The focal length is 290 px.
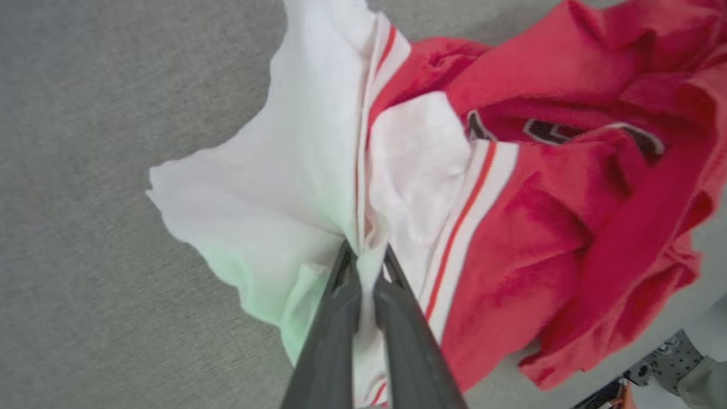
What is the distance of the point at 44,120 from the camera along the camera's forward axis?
0.155 metres

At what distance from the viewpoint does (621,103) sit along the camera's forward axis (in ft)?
0.571

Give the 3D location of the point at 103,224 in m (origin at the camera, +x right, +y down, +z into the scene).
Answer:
(-0.143, 0.011, 0.159)

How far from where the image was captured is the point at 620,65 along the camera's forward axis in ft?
0.551

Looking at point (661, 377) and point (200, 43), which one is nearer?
point (200, 43)

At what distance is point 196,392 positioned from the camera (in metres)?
0.171

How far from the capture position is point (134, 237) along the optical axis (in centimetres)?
16.1

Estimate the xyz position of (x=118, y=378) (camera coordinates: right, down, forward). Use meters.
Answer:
(-0.142, 0.101, 0.166)

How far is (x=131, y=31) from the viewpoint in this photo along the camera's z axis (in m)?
0.157

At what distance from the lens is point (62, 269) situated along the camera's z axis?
15.9 cm

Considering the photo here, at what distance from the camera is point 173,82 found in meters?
0.159

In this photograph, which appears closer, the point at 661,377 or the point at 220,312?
the point at 220,312

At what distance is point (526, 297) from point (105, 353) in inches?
9.77

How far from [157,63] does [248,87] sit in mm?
51

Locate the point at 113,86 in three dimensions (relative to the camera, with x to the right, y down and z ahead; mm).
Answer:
(-138, -65, 157)

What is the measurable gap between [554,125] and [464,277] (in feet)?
0.345

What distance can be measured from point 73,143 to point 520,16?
270 millimetres

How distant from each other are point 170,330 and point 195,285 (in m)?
0.031

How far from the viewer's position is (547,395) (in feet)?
0.692

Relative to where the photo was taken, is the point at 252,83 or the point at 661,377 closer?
the point at 252,83

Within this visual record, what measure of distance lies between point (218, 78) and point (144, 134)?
51 mm
